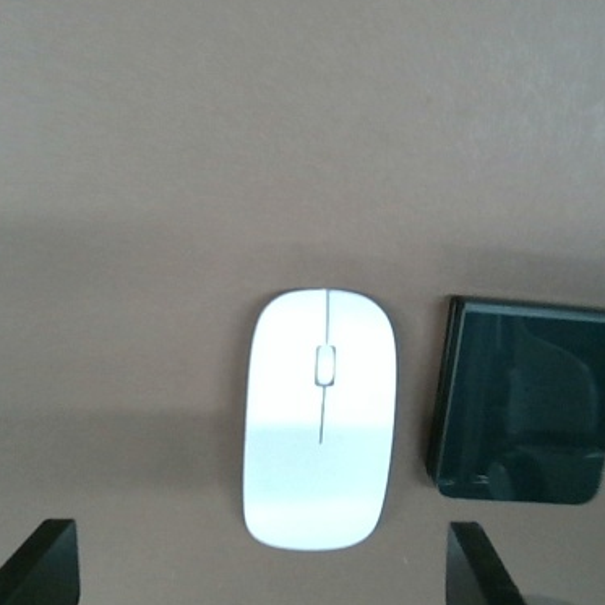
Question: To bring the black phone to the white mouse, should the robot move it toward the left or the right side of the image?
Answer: left

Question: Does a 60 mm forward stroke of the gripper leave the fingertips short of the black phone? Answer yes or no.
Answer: yes

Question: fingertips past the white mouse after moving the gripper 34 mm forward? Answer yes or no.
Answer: no

